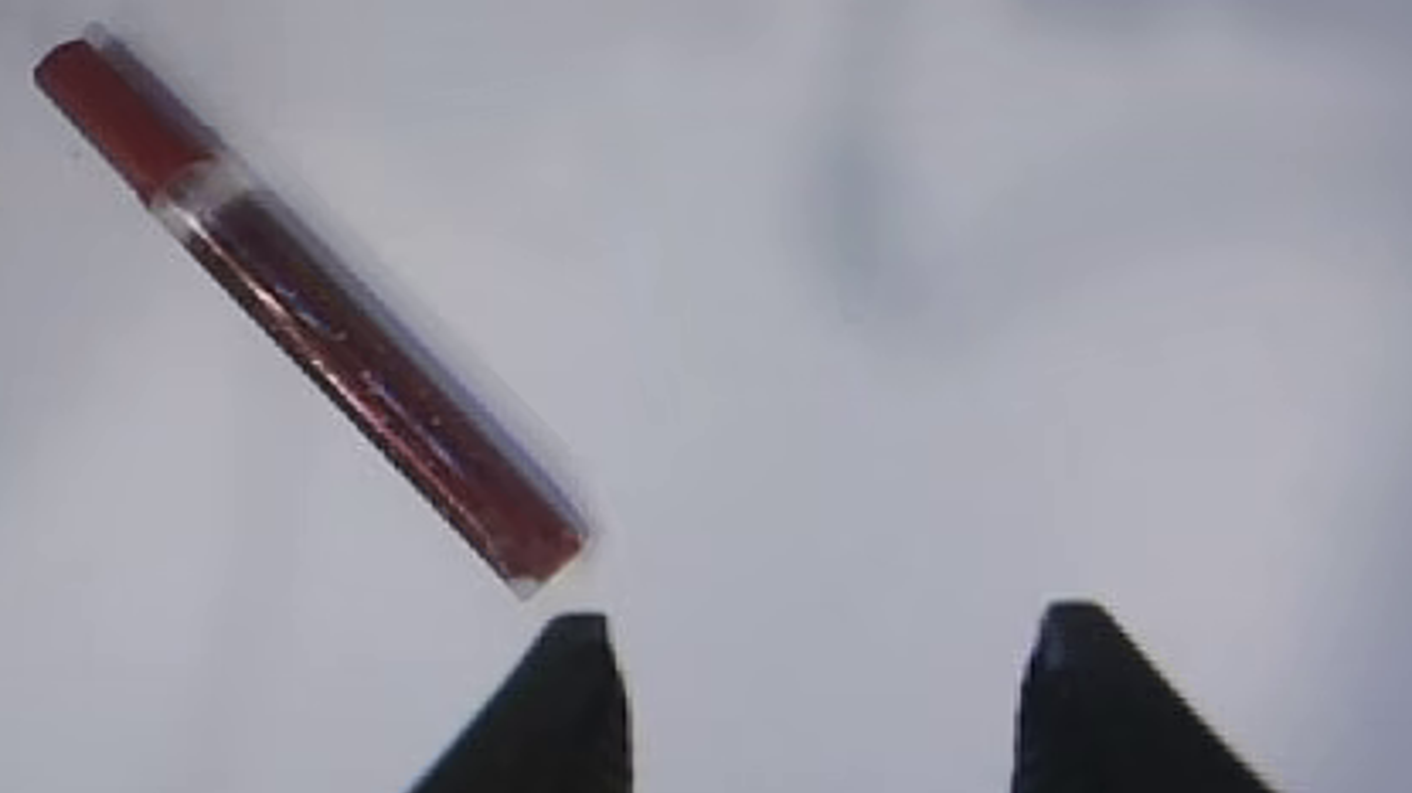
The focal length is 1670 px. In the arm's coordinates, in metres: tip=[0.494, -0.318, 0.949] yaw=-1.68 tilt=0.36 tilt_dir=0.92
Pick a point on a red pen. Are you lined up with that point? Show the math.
Red pen: pixel (287, 284)
Spot straight below the gripper: (1094, 243)
Offset right in the image: about -0.142 m
Offset up in the image: about -0.015 m
Image right, in the arm's axes = (cos(yaw), sin(yaw)) = (cos(-1.68), sin(-1.68)) = (-0.109, -0.994)
Image up, in the arm's axes = (-sin(yaw), cos(yaw)) = (0.994, -0.109)
Move = offset right * image right + offset up * image up = -0.142 * (-0.109, -0.994) + (-0.015) * (0.994, -0.109) = (0.001, 0.143) m
Goal = tip + move = (0.494, -0.318) + (0.001, 0.143) = (0.495, -0.175) m
Distance to move = sqrt(0.001^2 + 0.143^2) = 0.143 m
Lined up (within 0.02 m)? 0.143 >= 0.02, so no
